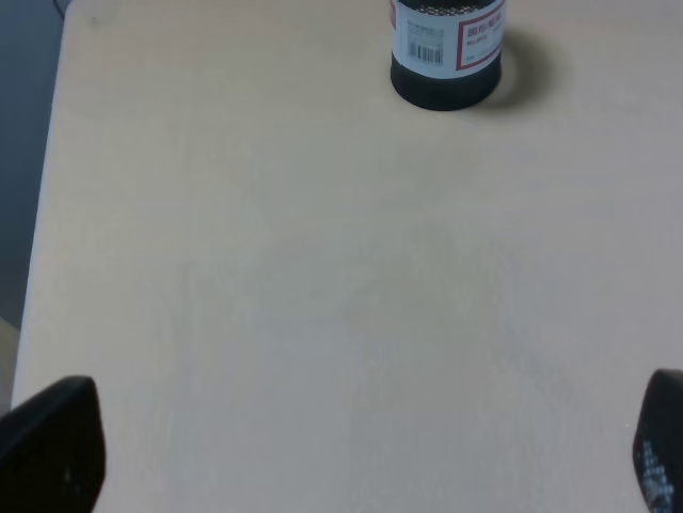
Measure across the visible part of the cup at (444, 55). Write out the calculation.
True size: about 7.4 cm
Edge pixels: (392, 55), (499, 55)
Size in the image = 499 - 392 = 107 px
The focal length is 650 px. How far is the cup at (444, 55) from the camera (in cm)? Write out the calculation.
Depth = focal length * true size / size in the image = 650 * 7.4 / 107 = 45.0 cm
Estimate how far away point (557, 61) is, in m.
0.477
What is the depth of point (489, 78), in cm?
45.6
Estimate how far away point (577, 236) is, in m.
0.401
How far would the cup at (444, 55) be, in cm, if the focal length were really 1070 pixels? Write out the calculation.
Depth = focal length * true size / size in the image = 1070 * 7.4 / 107 = 74.0 cm
